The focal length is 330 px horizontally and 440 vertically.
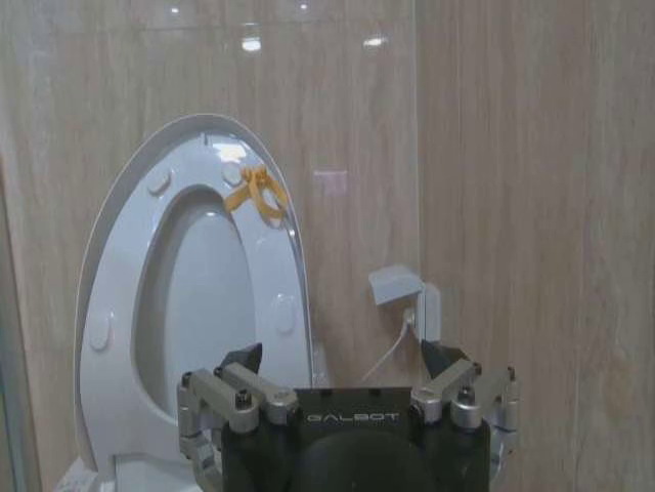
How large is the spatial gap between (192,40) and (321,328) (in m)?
0.634

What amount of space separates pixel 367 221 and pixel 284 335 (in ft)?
1.375

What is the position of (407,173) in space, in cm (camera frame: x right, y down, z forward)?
(19.0, -15.6, 86.3)

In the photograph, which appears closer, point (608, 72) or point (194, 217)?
point (608, 72)

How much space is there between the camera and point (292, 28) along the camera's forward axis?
2.732ft

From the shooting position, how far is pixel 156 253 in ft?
1.811

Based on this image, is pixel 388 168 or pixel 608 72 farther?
pixel 388 168

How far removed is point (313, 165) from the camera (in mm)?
847

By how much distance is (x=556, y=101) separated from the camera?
1.261 ft

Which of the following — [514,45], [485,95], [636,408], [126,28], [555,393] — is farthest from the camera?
[126,28]

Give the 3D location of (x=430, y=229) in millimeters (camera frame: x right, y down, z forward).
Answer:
(228, -45, 794)

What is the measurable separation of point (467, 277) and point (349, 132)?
0.408m

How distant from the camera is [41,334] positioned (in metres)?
0.841

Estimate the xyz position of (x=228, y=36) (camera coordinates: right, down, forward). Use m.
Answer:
(-0.264, -0.408, 0.826)

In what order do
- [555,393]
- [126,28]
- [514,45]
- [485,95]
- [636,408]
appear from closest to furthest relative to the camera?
[636,408]
[555,393]
[514,45]
[485,95]
[126,28]

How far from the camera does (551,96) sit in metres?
0.394

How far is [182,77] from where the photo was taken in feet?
2.704

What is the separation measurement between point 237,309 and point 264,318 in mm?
81

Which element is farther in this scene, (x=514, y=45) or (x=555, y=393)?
(x=514, y=45)

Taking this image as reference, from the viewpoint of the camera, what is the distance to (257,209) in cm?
53.4

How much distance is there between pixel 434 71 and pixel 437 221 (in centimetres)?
25.1

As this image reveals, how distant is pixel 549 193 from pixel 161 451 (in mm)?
617

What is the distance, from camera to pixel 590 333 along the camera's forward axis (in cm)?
34.4
